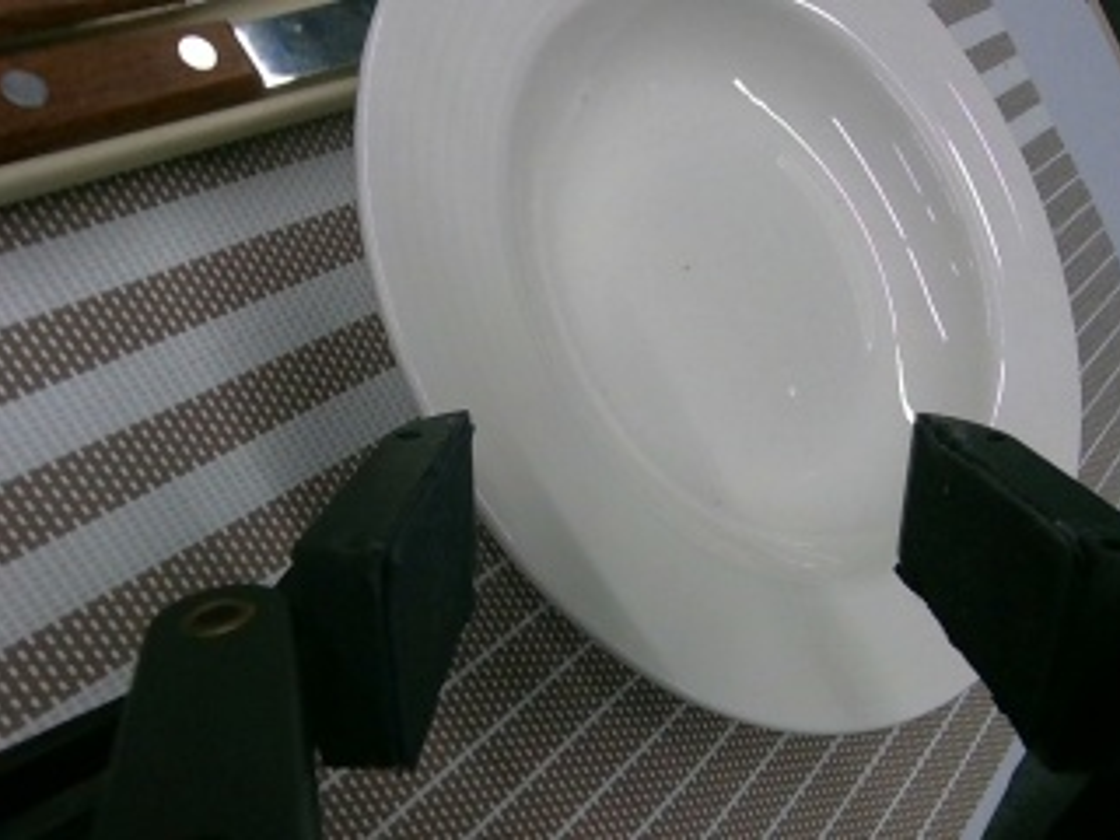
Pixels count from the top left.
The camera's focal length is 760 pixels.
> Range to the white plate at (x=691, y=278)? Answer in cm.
19.0
